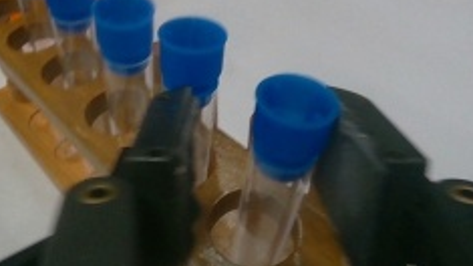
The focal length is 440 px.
Input: What would you say the width of the blue cap at (296, 105) is?
Output: 14 millimetres
